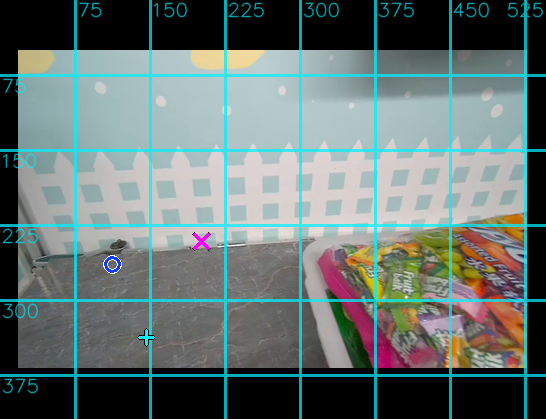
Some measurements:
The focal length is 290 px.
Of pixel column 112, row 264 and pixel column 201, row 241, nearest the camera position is pixel column 112, row 264.
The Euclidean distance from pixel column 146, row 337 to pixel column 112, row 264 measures 17.2 centimetres.
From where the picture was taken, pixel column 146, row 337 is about 35.0 centimetres away.
